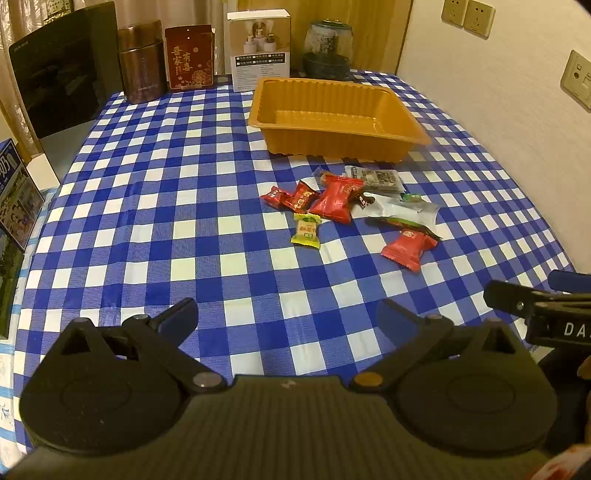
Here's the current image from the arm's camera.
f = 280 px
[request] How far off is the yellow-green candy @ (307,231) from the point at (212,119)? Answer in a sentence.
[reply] Going straight from the point at (212,119) to the yellow-green candy @ (307,231) covers 32.0cm.
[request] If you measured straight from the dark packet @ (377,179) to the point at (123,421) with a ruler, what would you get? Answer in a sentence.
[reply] From the dark packet @ (377,179) to the point at (123,421) it is 37.5cm.
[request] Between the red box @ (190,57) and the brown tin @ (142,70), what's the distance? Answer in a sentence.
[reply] The distance separating the red box @ (190,57) and the brown tin @ (142,70) is roughly 11.4cm.
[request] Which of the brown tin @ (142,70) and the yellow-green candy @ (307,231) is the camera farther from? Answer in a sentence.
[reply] Measured from the camera, the farther of the brown tin @ (142,70) and the yellow-green candy @ (307,231) is the brown tin.
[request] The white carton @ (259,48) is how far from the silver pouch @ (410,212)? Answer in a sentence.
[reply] The distance of the silver pouch @ (410,212) from the white carton @ (259,48) is about 47.2cm.
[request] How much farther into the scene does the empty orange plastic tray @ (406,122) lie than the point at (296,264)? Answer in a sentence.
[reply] From the camera, the empty orange plastic tray @ (406,122) is more distant than the point at (296,264) by 12.1cm.
